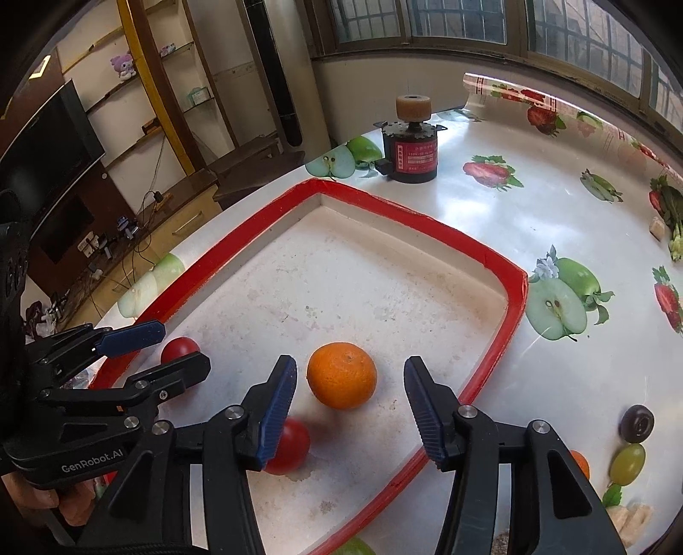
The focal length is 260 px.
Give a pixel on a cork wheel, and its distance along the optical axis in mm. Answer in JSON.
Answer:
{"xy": [414, 109], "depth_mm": 191}

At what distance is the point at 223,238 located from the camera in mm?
196

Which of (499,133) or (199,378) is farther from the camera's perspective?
(499,133)

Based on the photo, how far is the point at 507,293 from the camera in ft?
0.485

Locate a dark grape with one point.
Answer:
[637, 422]

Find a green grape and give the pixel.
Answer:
[626, 464]

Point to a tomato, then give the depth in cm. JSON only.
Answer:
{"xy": [290, 446], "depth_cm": 10.6}

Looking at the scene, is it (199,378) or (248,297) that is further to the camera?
(248,297)

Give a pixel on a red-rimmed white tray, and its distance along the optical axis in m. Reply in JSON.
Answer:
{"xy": [482, 255], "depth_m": 0.152}

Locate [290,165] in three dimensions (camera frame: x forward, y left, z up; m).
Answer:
(0.958, 0.233, 0.521)

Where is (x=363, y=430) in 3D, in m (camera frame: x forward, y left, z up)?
(0.127, -0.008, -0.072)

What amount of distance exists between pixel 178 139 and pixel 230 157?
57.2cm

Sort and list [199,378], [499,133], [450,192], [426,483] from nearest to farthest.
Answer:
[426,483] → [199,378] → [450,192] → [499,133]

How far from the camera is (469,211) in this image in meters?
0.214

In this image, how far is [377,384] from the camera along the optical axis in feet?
0.462

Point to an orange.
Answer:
(579, 462)

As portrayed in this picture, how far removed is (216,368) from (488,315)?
186mm

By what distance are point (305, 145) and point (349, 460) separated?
6.316 feet

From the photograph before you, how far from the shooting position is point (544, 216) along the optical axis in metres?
0.197

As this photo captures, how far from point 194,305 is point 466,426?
0.213 m

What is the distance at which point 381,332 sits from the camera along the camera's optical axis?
159 millimetres

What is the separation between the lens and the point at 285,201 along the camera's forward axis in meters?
0.221

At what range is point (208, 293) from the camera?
20.1cm
